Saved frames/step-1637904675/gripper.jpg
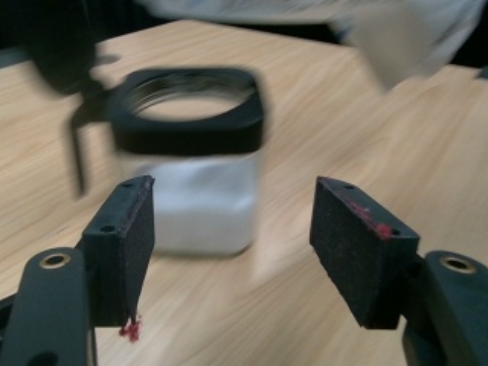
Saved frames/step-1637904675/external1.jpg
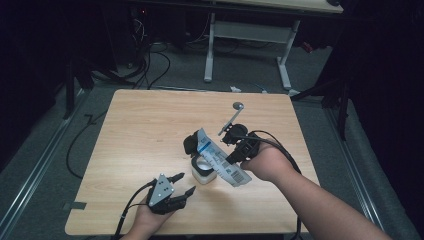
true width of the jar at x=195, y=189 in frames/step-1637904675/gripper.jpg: 0.064 m.
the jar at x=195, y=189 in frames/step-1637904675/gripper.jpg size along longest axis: 0.102 m.
